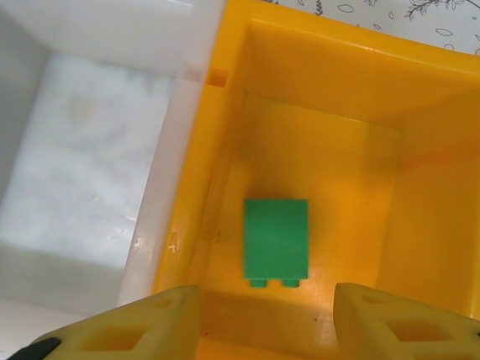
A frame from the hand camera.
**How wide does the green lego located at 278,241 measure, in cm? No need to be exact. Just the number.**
3

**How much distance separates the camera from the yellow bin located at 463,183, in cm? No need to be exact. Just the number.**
14

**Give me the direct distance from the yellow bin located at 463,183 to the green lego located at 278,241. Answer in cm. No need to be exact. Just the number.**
8

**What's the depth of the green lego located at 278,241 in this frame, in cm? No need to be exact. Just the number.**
15

